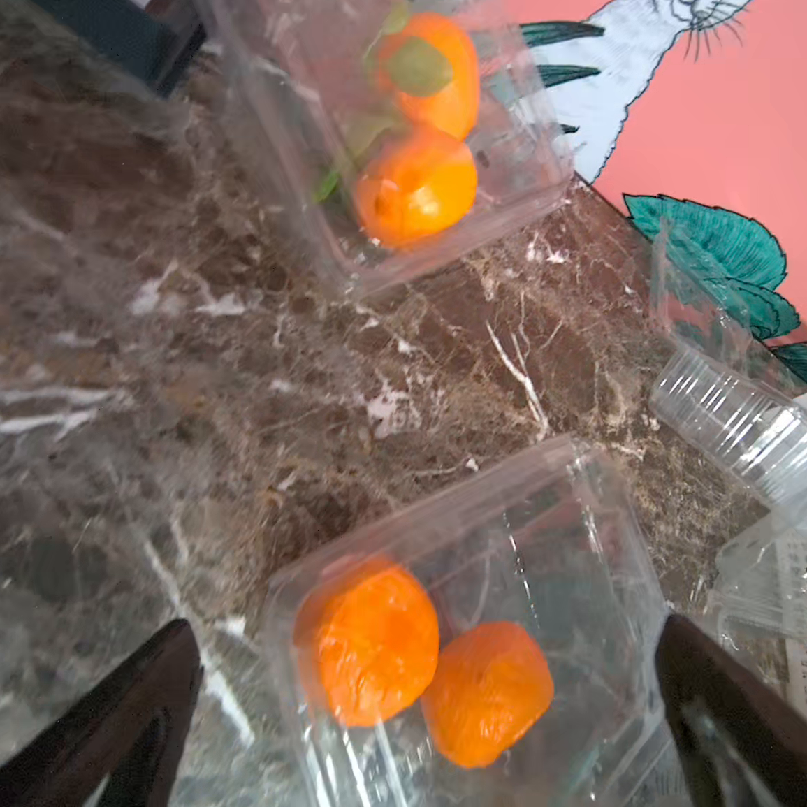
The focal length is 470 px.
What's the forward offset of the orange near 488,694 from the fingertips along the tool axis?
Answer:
Something like 2.2 inches.
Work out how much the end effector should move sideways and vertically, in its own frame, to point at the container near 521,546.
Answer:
The gripper should go 2.3 inches to the right and 4.9 inches down.
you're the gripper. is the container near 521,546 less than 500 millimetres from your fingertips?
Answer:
yes
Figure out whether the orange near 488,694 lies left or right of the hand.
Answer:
Pretty sure it's right.
